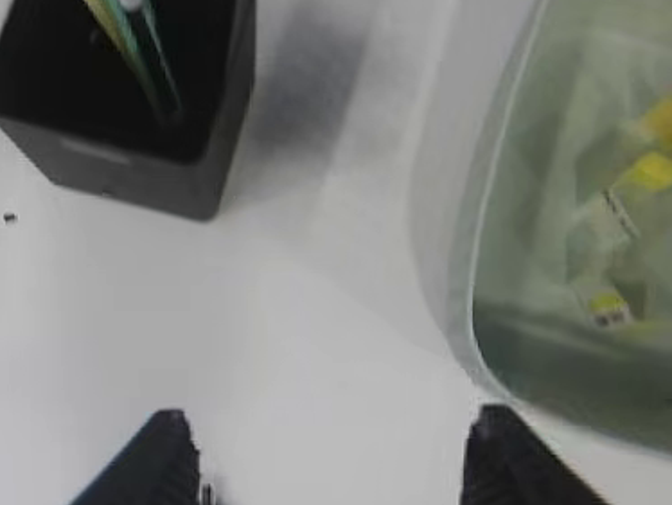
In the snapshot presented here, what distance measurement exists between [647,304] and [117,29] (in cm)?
24.8

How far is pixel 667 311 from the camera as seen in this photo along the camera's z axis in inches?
15.20

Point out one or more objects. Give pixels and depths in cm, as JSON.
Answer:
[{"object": "pen holder", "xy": [114, 87], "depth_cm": 29.1}]

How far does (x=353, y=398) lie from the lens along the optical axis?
373 mm

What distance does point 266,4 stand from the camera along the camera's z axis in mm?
400

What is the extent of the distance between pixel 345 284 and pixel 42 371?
131mm

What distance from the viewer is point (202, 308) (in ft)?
1.229

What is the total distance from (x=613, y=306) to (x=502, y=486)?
0.305 metres

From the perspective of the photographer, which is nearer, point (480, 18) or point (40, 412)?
point (40, 412)

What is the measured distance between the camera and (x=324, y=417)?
37.1 centimetres

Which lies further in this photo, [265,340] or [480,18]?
[480,18]

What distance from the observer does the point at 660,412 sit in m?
0.374

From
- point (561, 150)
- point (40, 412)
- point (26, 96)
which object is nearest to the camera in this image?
point (26, 96)

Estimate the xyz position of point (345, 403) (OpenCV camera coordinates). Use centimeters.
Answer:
(0.4, 6.4, 37.2)

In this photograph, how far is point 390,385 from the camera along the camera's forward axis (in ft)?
1.229

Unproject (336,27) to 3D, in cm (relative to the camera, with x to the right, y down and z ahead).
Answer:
(0.0, -10.2, 40.1)

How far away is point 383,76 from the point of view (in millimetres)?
398

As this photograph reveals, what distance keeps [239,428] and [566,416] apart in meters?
0.137
